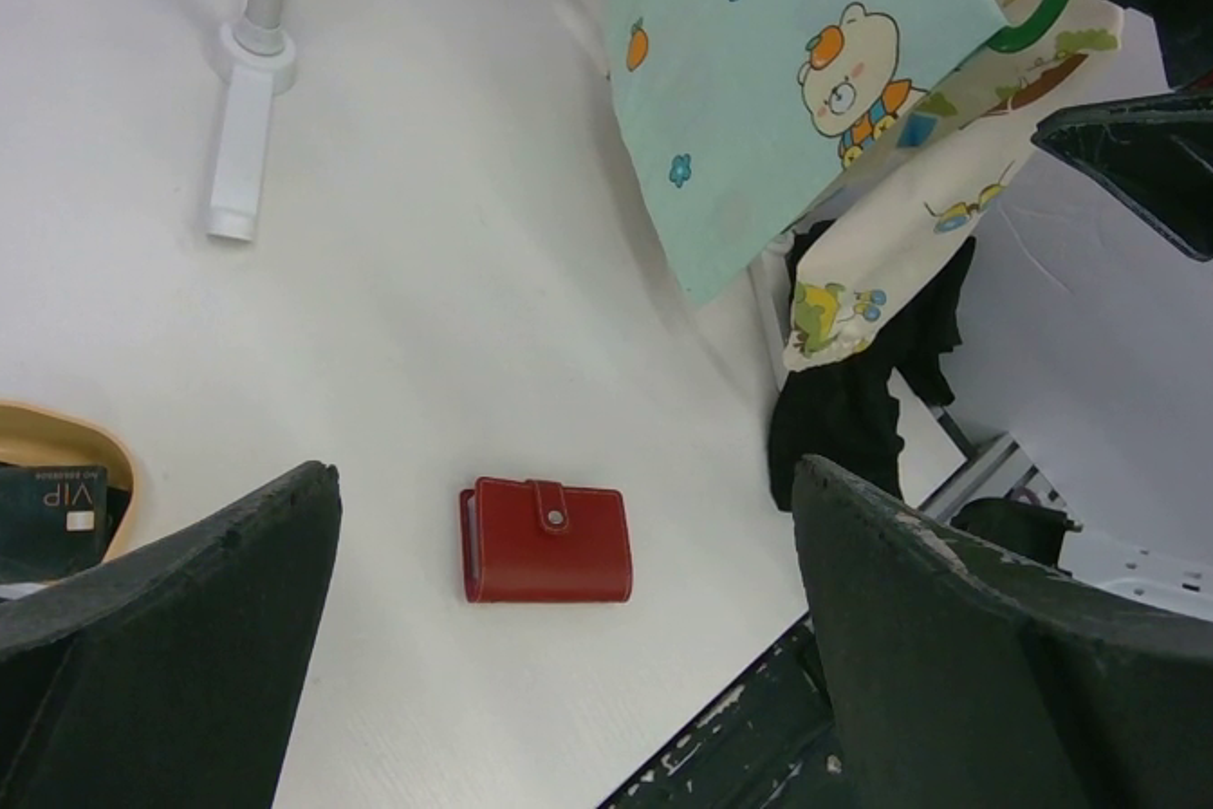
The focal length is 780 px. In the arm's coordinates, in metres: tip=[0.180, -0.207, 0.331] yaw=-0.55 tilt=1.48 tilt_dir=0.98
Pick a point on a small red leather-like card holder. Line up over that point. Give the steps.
Small red leather-like card holder: pixel (542, 530)
Where the gripper would land: (308, 736)
Offset right in the image ≈ 0.116 m
Offset up in the image ≈ 0.122 m
Image right, in the arm's axes = (cos(yaw), sin(yaw)) = (cos(-0.55), sin(-0.55)) = (0.853, -0.523)
Image up, in the arm's axes = (-sin(yaw), cos(yaw)) = (0.523, 0.853)
Move = offset right × image right + offset up × image up = 0.116 × (0.853, -0.523) + 0.122 × (0.523, 0.853) = (0.163, 0.043) m
Goal = tip + move = (0.180, -0.207) + (0.163, 0.043) = (0.343, -0.164) m
Length of the move = √(0.163² + 0.043²) = 0.169 m
Lined up before the move (within 0.02 m)? 0.169 ≥ 0.02, so no
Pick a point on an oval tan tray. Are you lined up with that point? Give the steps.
Oval tan tray: pixel (6, 430)
Where the gripper would land: (308, 736)
Offset right in the image ≈ -0.172 m
Offset up in the image ≈ 0.125 m
Image right, in the arm's axes = (cos(yaw), sin(yaw)) = (cos(-0.55), sin(-0.55)) = (0.853, -0.523)
Image up, in the arm's axes = (-sin(yaw), cos(yaw)) = (0.523, 0.853)
Move = offset right × image right + offset up × image up = -0.172 × (0.853, -0.523) + 0.125 × (0.523, 0.853) = (-0.081, 0.197) m
Goal = tip + move = (0.180, -0.207) + (-0.081, 0.197) = (0.099, -0.010) m
Length of the move = √((-0.081)² + 0.197²) = 0.213 m
Lined up (within 0.02 m)? 0.213 ≥ 0.02, so no
